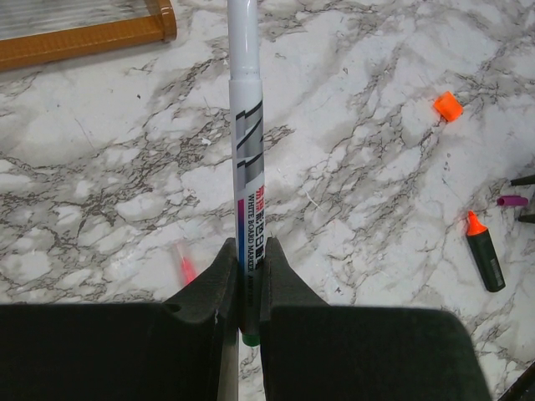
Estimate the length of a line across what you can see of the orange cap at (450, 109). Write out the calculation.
Real size: about 3.4 cm
Edge pixels: (439, 96), (457, 117)
Size in pixels = sqrt((457 - 439)^2 + (117 - 96)^2) = 28 px
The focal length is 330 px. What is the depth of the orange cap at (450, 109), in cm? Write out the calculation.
Distance = focal length * real size / size in pixels = 330 * 3.4 / 28 = 40.1 cm
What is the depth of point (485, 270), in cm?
38.2
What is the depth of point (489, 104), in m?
0.44
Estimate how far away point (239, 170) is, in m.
0.10
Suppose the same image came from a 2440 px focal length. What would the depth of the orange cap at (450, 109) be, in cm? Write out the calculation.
Distance = focal length * real size / size in pixels = 2440 * 3.4 / 28 = 296.3 cm
